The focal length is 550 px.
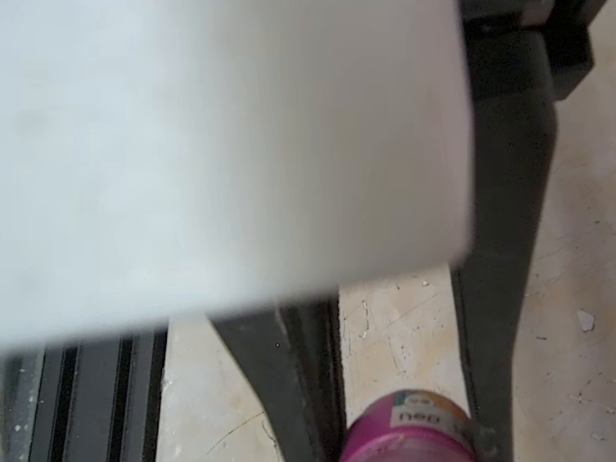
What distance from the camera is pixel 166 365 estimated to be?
344mm

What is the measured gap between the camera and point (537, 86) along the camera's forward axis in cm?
8.3

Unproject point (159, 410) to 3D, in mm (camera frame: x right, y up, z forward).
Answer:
(-78, -94, 338)

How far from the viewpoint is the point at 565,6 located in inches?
3.71

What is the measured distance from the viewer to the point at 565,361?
0.324 metres

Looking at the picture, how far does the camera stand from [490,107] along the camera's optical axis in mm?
85

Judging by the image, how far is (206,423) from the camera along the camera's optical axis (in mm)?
332

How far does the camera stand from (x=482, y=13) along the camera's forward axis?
89 mm

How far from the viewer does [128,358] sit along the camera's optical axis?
352mm

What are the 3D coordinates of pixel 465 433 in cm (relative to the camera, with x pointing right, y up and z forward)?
(3.3, -3.9, 11.0)

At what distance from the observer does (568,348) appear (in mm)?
326
